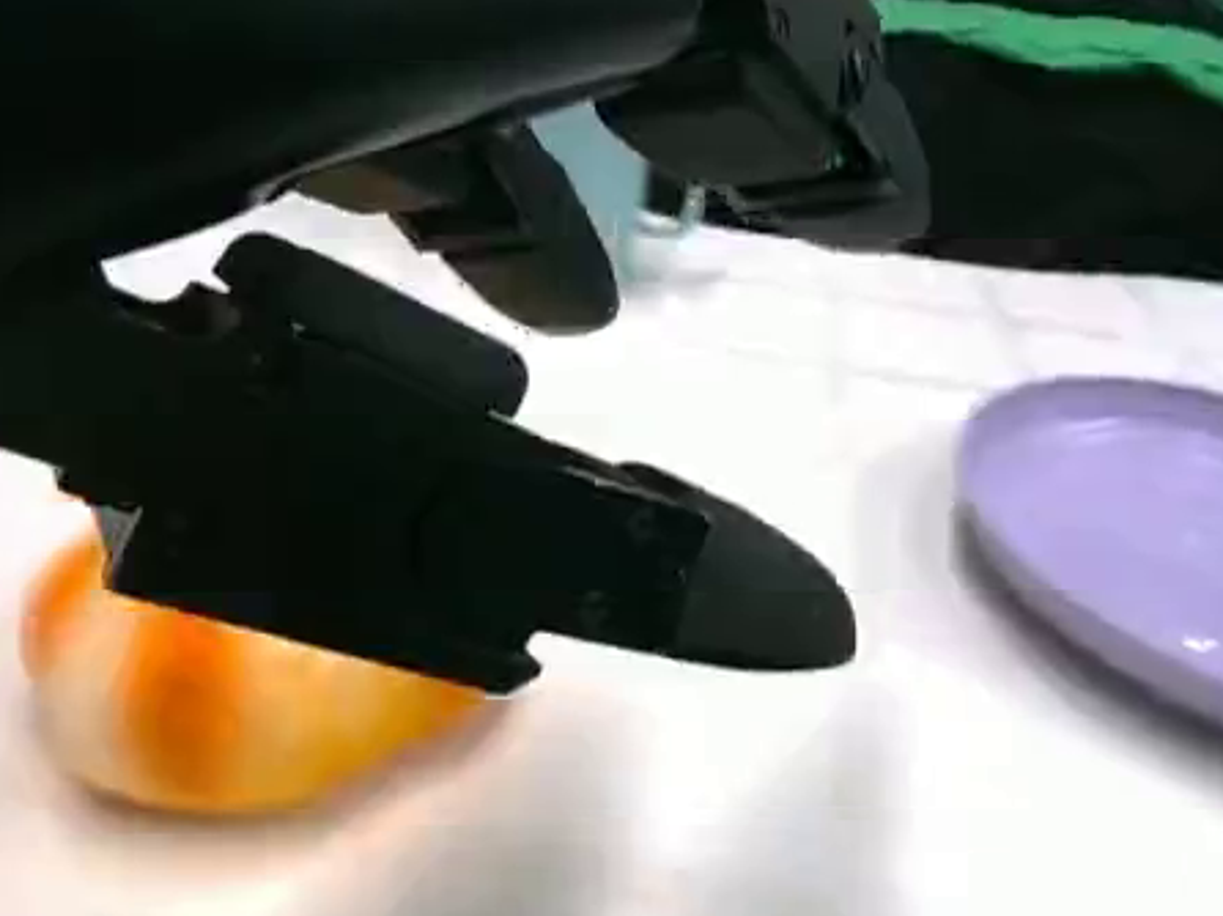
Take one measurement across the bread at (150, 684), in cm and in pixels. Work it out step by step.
Physical span ≈ 7.9 cm
Edges: (22, 630), (370, 778)
Apparent span = √((370 − 22)² + (778 − 630)²) = 378 px
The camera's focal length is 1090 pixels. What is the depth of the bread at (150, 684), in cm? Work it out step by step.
Depth = focal length × physical span / apparent span = 1090 × 7.9 / 378 = 22.8 cm
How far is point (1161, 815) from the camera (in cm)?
25.5
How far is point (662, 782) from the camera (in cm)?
24.3
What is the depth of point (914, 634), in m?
0.306
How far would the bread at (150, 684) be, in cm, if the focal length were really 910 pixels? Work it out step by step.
Depth = focal length × physical span / apparent span = 910 × 7.9 / 378 = 19.0 cm
